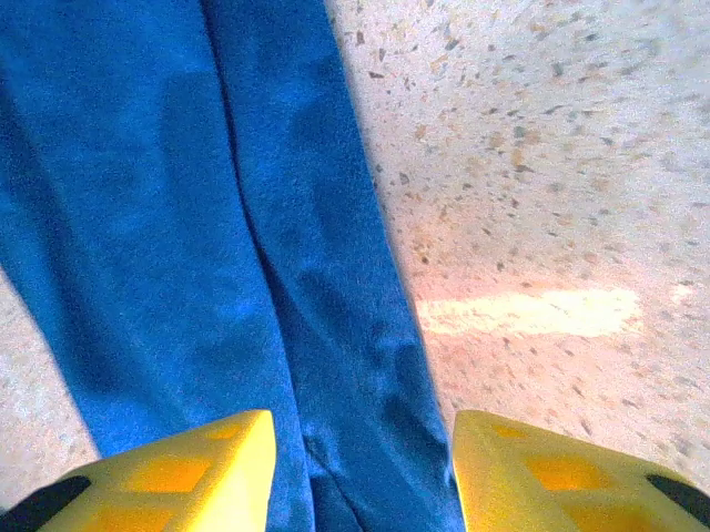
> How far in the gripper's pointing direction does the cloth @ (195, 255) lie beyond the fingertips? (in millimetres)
71
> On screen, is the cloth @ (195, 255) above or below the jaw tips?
above
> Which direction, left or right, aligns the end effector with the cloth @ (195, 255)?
left
